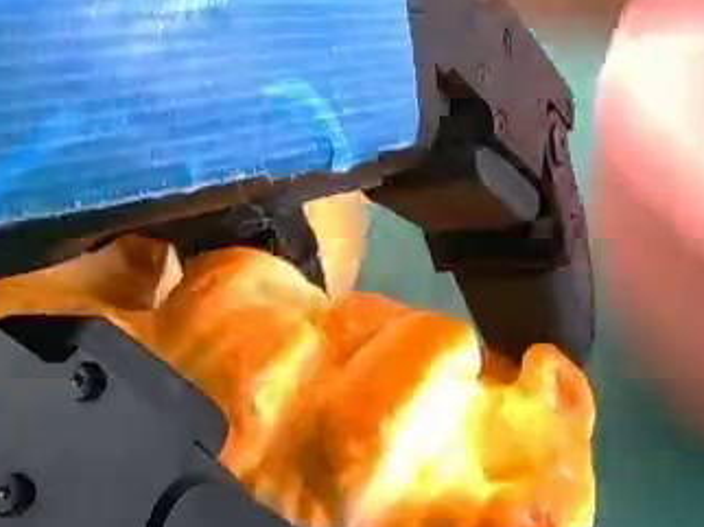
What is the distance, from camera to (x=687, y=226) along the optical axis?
21.3 cm

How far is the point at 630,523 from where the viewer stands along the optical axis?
0.24 metres

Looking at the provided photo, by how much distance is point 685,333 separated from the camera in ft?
0.77

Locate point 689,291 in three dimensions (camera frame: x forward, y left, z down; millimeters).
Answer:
(224, -91, 8)

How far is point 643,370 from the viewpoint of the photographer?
29.9cm

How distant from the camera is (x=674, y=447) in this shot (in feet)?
0.89

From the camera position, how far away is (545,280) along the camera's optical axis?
5.28 inches

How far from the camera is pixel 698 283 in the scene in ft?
0.72

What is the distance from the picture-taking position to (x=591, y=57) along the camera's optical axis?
506mm

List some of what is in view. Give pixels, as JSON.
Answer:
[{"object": "bread", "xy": [407, 482]}]
